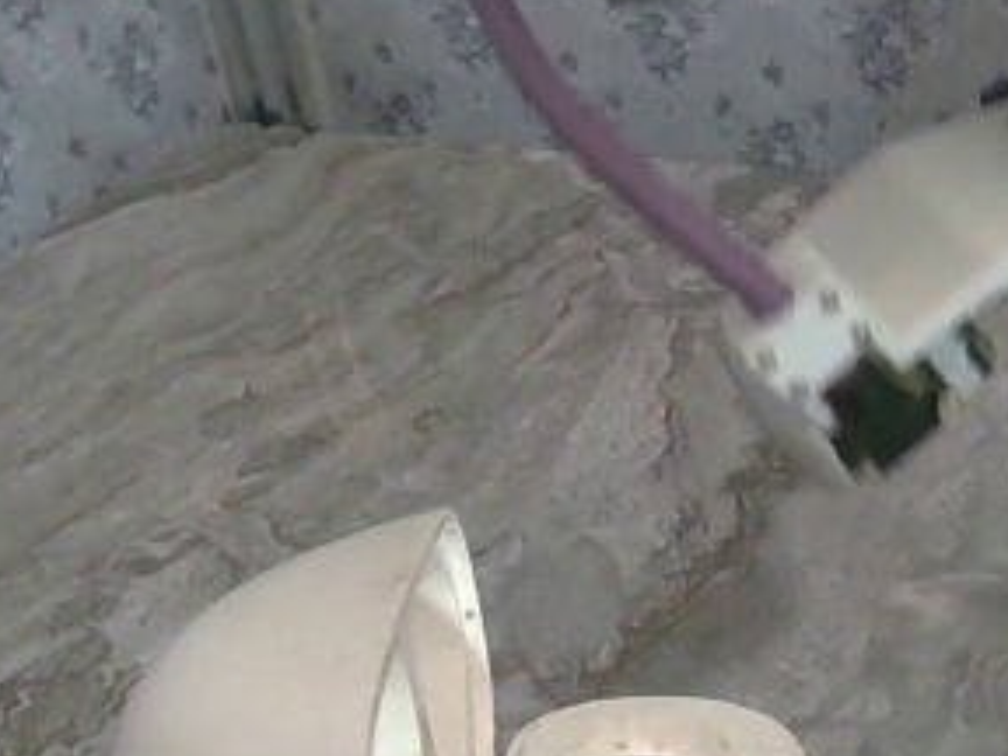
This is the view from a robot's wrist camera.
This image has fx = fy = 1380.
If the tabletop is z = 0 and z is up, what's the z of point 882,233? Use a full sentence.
Relative to the tabletop, the height of point 882,233 is 16.1 centimetres.
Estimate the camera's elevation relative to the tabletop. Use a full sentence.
The camera is 27.1 centimetres above the tabletop.
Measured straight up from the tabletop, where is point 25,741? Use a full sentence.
Measured up from the tabletop, point 25,741 is at 0.0 centimetres.
